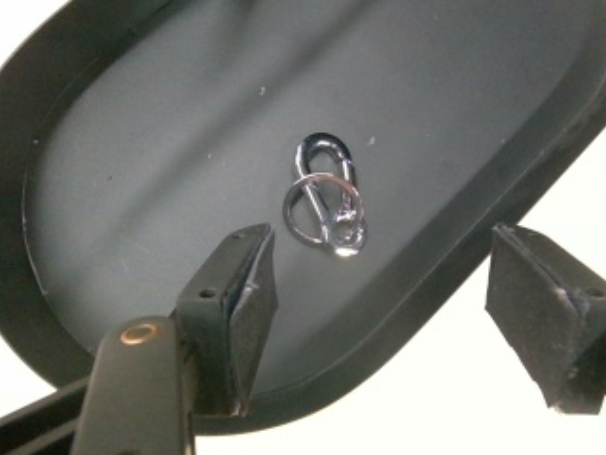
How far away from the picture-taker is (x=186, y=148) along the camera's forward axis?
164mm

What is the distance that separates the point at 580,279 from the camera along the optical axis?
0.229 feet

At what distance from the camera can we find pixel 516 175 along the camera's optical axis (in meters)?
0.17

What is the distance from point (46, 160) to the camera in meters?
0.16

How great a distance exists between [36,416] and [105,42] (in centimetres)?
14.1

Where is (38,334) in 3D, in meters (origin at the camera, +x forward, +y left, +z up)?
(0.141, 0.085, -0.035)

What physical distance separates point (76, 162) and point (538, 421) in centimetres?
21.3

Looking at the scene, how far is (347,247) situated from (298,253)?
0.02 m

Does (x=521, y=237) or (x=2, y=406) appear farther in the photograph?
(x=2, y=406)

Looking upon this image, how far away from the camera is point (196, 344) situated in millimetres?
72

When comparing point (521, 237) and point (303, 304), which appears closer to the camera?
point (521, 237)

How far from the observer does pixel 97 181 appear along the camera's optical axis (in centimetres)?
16.0

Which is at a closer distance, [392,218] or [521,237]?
[521,237]

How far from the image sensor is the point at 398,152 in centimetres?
17.0

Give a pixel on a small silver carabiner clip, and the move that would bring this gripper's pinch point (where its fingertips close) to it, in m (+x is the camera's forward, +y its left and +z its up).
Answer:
[324,194], offset (0.055, 0.012, 0.020)

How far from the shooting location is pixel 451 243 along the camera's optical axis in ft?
0.55

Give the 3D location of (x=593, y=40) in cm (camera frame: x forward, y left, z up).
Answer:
(18.2, -13.9, 8.9)

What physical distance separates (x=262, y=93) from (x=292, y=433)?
13.4 cm
